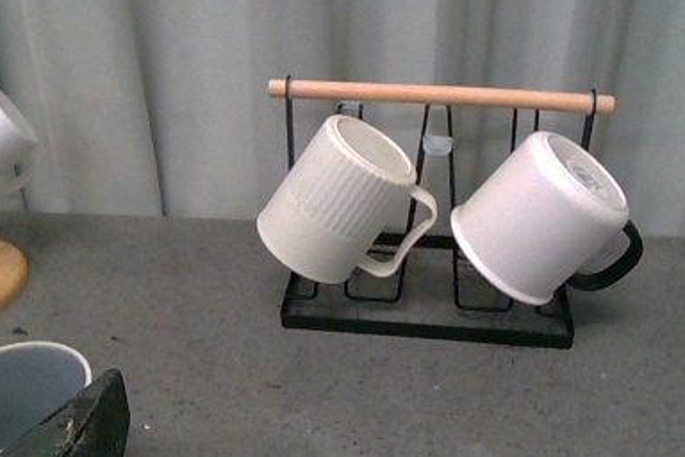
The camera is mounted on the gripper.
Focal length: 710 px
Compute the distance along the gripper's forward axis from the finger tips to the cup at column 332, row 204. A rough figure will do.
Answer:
The cup at column 332, row 204: 0.35 meters.
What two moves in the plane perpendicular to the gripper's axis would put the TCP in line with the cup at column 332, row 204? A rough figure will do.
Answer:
It's 0.02 meters to the left and 0.15 meters down in the gripper's frame.
